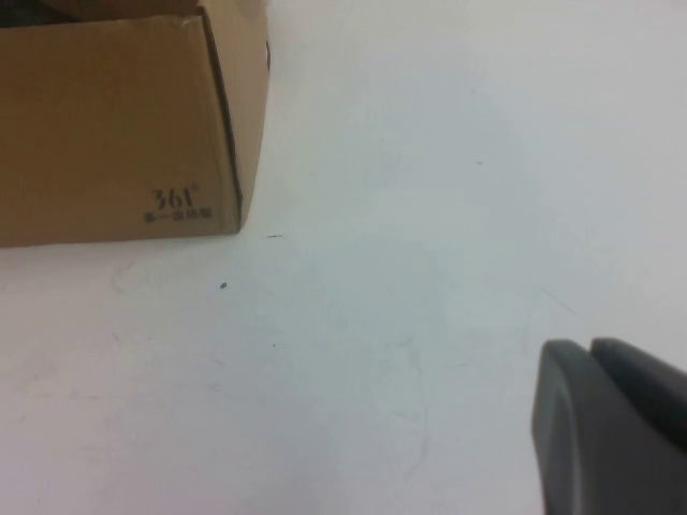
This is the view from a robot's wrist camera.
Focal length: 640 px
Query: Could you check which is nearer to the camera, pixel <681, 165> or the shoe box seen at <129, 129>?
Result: The shoe box seen at <129, 129>
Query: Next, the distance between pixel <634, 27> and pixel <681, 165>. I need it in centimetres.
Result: 23.4 centimetres
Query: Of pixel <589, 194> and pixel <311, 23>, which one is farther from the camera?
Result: Pixel <311, 23>
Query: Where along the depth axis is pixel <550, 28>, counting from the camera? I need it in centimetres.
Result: 58.4 centimetres
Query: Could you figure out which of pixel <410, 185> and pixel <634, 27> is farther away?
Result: Pixel <634, 27>
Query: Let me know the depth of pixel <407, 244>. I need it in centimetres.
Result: 35.6 centimetres
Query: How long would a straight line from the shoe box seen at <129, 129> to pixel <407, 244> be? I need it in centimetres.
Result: 15.6 centimetres
